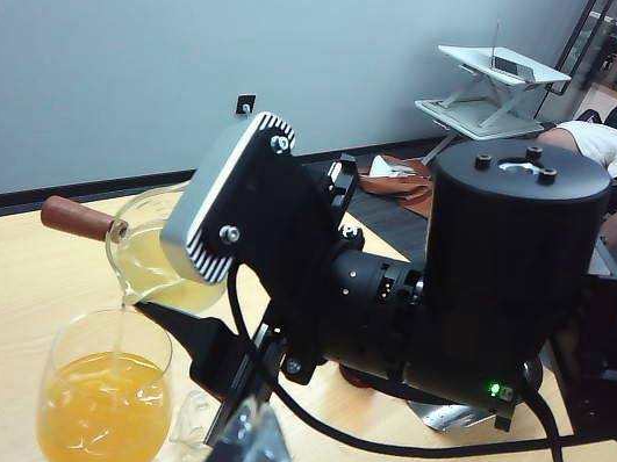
### How far away from the viewer does the goblet @ column 105, row 409 sit, in centimetres? Leave out the unit.
28.6

### For the log: distance between the surface at column 388, row 172 and the thin stream @ column 120, row 333, in centimetres? Leave out the unit.
276.3

### From this vantage point, how far off is the surface at column 475, row 121, in centimetres? Leave out the unit.
306.4

### Give me the range from the camera to the thin stream @ column 120, row 333. I need it in centimetres. Leave out the unit.
31.6

